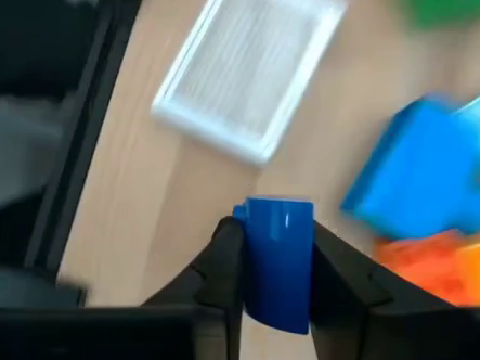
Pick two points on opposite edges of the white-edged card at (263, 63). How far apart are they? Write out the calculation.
Physical span ~ 6.3 cm
Endpoints: (193, 29), (306, 85)
Span in the image = sqrt((306 - 193)**2 + (85 - 29)**2) = 126 px
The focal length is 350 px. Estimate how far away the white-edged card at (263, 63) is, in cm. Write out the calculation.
Distance = focal length * physical span / span in the image = 350 * 6.3 / 126 = 17.5 cm
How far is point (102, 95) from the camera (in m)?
0.19
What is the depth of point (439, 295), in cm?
15.6
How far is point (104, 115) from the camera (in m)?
0.19
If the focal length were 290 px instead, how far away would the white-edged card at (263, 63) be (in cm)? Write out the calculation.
Distance = focal length * physical span / span in the image = 290 * 6.3 / 126 = 14.5 cm
